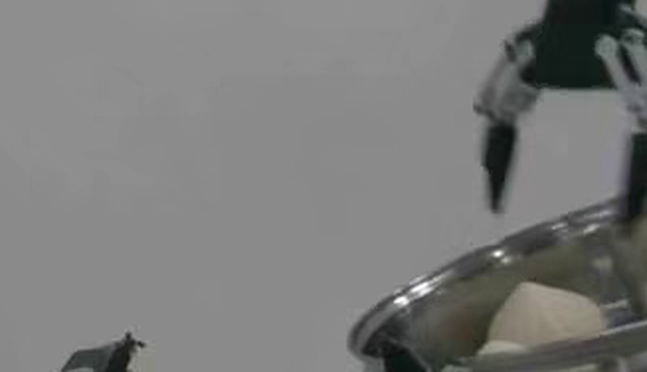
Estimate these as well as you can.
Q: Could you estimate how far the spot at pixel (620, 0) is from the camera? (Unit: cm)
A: 41.0 centimetres
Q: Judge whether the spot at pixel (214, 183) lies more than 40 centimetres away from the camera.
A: yes
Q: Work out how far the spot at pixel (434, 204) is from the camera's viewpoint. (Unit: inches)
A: 27.8 inches
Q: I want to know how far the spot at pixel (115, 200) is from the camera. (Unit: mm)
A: 652 millimetres
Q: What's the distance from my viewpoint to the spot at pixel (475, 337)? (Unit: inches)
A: 18.7 inches
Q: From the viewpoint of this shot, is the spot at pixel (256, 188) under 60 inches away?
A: yes
